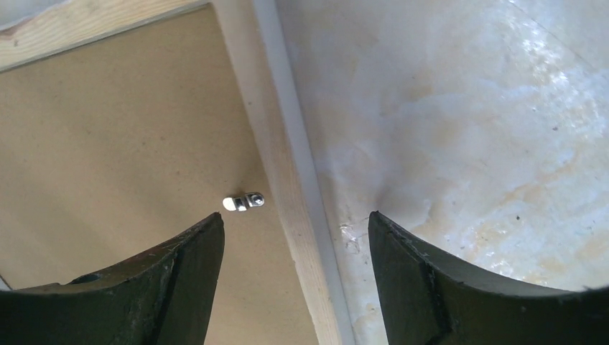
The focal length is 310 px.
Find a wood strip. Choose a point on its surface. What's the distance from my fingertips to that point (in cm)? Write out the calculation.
Where the fingertips would meet: pixel (296, 217), depth ≈ 14.9 cm
Wood strip: pixel (256, 46), depth ≈ 11.7 cm
Forward = object depth − fingertip depth = 11.7 − 14.9 = -3.2 cm
Right of the fingertips ≈ -1.4 cm
Down from the fingertips ≈ -6.9 cm
Total distance = √(forward² + right² + down²) = √((-3.2)² + (-1.4)² + (-6.9)²) = 7.7 cm
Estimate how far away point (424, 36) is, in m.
0.112
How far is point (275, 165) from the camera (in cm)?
13.8
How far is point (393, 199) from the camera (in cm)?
14.7
